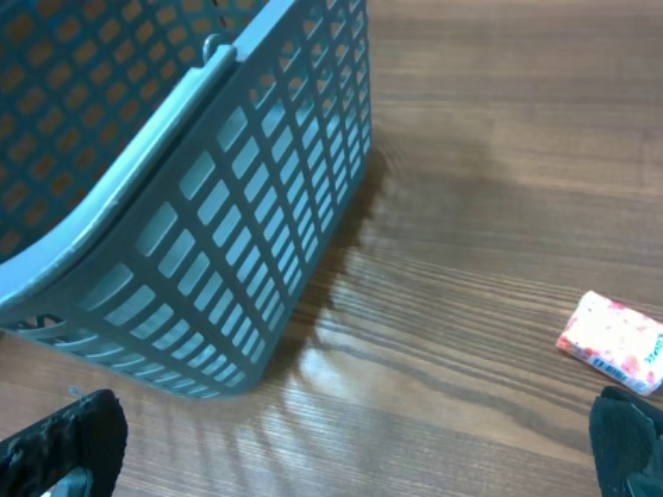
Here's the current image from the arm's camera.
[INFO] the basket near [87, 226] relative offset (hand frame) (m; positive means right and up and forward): (-0.101, 0.008, 0.083)
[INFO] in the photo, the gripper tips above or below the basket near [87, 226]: below
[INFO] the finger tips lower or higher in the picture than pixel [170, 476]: higher
